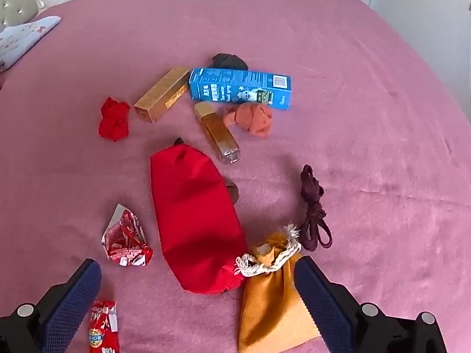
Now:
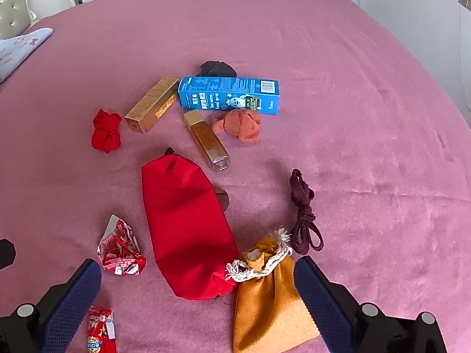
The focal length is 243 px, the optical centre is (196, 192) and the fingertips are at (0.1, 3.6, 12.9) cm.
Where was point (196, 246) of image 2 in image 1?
[205, 238]
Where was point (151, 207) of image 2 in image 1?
[159, 197]
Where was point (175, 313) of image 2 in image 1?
[181, 307]
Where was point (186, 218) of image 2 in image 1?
[195, 210]
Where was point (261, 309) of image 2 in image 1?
[269, 305]
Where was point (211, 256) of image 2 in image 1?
[220, 249]
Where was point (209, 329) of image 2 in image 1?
[215, 324]
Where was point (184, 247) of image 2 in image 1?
[192, 239]
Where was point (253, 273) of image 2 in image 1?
[262, 268]
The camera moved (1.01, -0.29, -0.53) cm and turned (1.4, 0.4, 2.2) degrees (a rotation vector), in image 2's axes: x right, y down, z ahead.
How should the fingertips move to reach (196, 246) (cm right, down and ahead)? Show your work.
Match in image 1: (205, 238)
Lens distortion: small
Corrected for the turn = (205, 238) rotated by (-1.4, -0.4, -2.2) degrees = (205, 244)
Parallax in x = 205 - 196 = 9 px, too small to triangulate
Depth by eye ≈ 27.5 cm
Right of the camera = (x - centre x) × depth / focal length = (196 - 196) × 27.5 / 243 = 0.0 cm
Down from the camera = (y - centre y) × depth / focal length = (246 - 192) × 27.5 / 243 = 6.1 cm
From the fingertips = (right, down, depth) - fingertips = (0.0, 6.1, 27.5) - (0.1, 3.6, 12.9) = (-0.1, 2.5, 14.6) cm
Between the fingers? no
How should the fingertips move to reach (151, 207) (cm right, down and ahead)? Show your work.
Match in image 1: (159, 197)
Lens distortion: small
Corrected for the turn = (159, 197) rotated by (-1.4, -0.4, -2.2) degrees = (158, 204)
Parallax in x = 158 - 151 = 7 px, too small to triangulate
Depth by eye ≈ 29.8 cm
Right of the camera = (x - centre x) × depth / focal length = (151 - 196) × 29.8 / 243 = -5.5 cm
Down from the camera = (y - centre y) × depth / focal length = (207 - 192) × 29.8 / 243 = 1.8 cm
From the fingertips = (right, down, depth) - fingertips = (-5.5, 1.8, 29.8) - (0.1, 3.6, 12.9) = (-5.6, -1.8, 16.9) cm
Between the fingers? no
